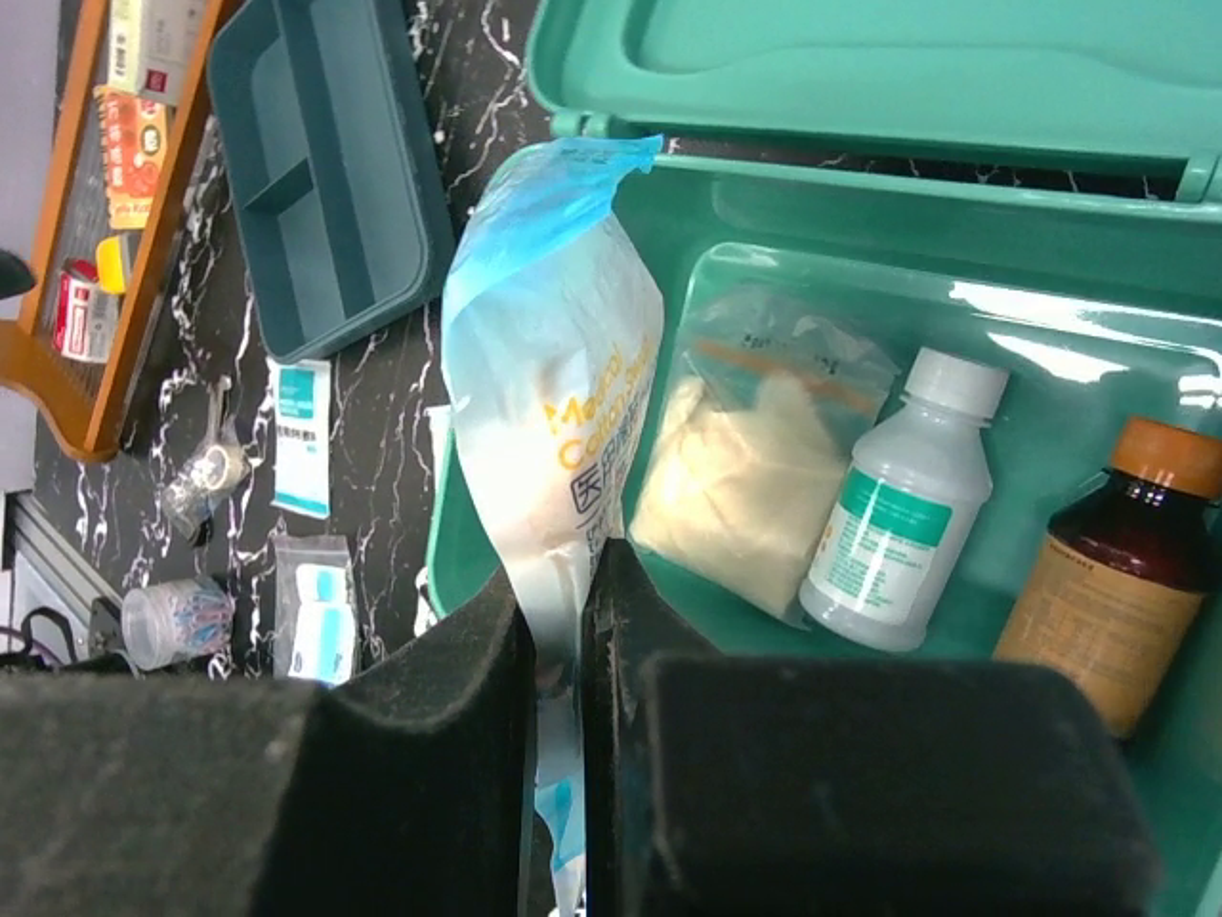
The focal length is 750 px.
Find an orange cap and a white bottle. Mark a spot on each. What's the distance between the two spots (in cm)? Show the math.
Orange cap: pixel (1169, 457), depth ≈ 20.6 cm
White bottle: pixel (919, 486), depth ≈ 23.6 cm
Difference in the image plane ≈ 5.9 cm
Depth difference = 23.6 - 20.6 = 3.0 cm
Straight-line distance = sqrt(difference in the image plane^2 + depth difference^2) = sqrt(5.9^2 + 3.0^2) = 6.6 cm
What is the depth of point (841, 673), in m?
0.03
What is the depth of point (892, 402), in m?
0.27
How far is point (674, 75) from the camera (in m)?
0.21
